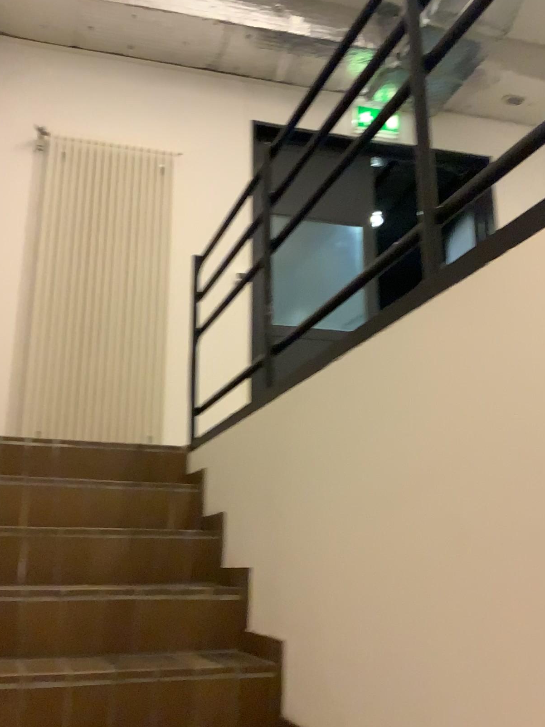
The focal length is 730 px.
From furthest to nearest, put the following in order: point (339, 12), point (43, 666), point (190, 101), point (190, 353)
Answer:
1. point (190, 101)
2. point (339, 12)
3. point (190, 353)
4. point (43, 666)

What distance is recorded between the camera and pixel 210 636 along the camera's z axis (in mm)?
2151

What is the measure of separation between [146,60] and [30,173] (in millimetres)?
1175

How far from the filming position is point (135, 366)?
4.25 metres

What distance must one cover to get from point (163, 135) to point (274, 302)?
52.6 inches

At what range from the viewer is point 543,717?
1.00 meters

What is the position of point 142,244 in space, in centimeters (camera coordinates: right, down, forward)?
(-80, -73, 450)

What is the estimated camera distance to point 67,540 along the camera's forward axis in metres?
2.36

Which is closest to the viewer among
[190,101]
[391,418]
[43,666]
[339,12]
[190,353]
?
[391,418]

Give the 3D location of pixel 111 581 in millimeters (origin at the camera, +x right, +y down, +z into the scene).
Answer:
(-502, 681, 2263)

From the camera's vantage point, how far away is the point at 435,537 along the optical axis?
1.30 metres

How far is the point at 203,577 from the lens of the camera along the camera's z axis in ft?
7.80

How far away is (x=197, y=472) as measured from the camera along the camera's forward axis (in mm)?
2894

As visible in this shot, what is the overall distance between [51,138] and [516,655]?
4.29 metres

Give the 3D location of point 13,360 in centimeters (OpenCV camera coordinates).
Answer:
(-147, -2, 412)

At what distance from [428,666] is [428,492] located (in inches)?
11.8

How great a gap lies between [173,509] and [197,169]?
9.22 ft

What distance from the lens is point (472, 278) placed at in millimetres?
1279

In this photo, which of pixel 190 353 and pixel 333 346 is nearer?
pixel 333 346

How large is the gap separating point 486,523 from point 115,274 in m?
3.57

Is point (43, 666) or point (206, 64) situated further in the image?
point (206, 64)

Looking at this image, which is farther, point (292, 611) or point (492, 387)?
point (292, 611)

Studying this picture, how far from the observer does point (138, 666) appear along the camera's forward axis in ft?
5.94
